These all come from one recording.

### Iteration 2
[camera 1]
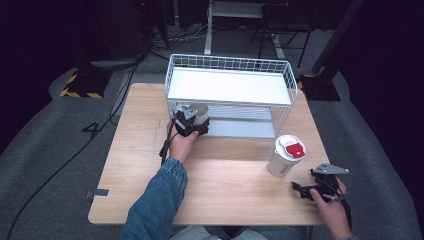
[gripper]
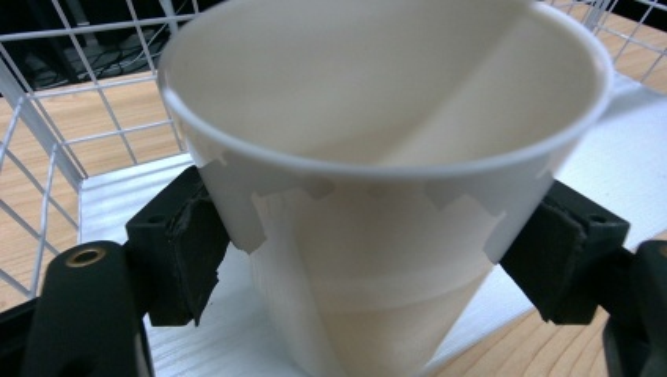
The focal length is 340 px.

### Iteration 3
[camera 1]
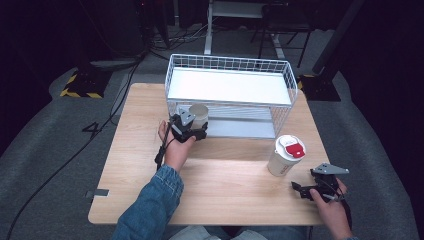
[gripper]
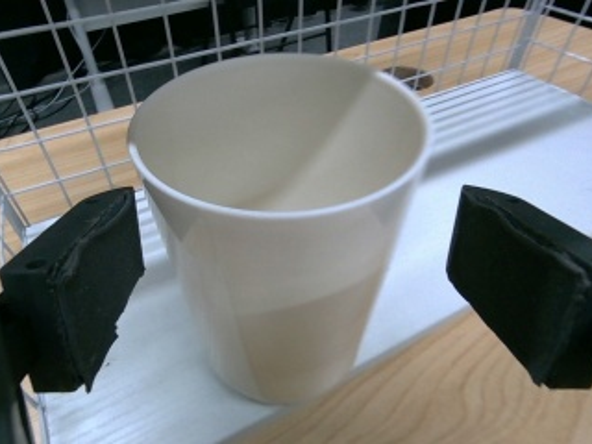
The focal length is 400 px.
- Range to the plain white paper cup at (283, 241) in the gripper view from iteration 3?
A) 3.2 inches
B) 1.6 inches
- A
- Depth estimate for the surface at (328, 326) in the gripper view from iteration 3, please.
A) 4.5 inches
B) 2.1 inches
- A
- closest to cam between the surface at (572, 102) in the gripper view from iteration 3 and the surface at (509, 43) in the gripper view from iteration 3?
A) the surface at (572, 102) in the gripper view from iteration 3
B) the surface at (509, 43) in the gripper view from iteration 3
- A
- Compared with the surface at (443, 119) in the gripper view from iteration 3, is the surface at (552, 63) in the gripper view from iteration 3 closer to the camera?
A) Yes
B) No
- B
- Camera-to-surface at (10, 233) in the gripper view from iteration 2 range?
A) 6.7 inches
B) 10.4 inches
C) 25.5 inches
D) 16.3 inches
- A
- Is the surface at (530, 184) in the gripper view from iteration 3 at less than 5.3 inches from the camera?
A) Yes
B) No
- B
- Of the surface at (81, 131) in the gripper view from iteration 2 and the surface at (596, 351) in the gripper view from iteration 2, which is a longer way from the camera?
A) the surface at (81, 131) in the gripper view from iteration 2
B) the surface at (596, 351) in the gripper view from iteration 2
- A
